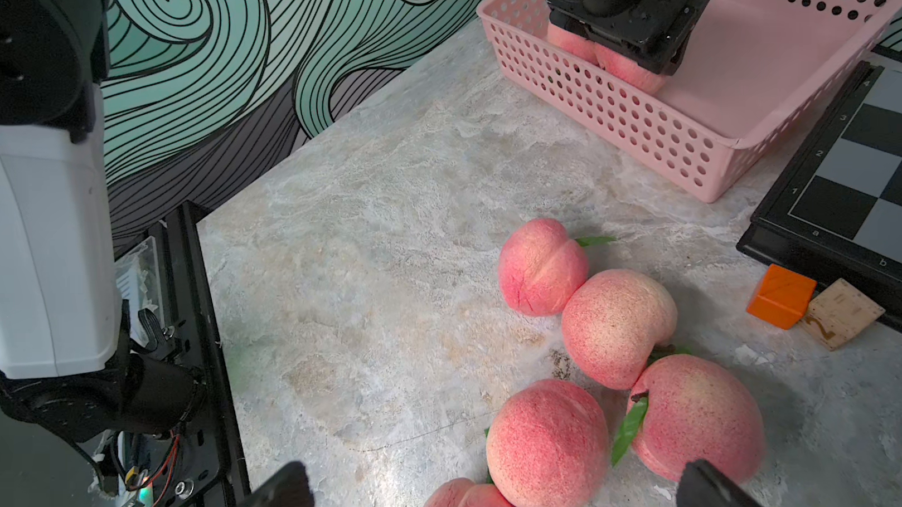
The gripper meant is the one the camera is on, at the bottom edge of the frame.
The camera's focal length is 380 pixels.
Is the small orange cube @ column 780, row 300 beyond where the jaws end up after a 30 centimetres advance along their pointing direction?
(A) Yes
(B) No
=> B
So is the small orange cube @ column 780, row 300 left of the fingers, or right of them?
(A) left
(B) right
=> B
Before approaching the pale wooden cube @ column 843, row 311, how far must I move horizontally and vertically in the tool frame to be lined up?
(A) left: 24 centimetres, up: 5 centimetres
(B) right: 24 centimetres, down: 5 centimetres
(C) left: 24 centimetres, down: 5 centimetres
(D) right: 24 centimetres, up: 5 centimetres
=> B
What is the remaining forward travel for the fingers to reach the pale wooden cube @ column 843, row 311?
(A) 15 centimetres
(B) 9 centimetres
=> A
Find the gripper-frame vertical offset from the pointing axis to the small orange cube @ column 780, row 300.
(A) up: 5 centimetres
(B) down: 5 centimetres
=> B
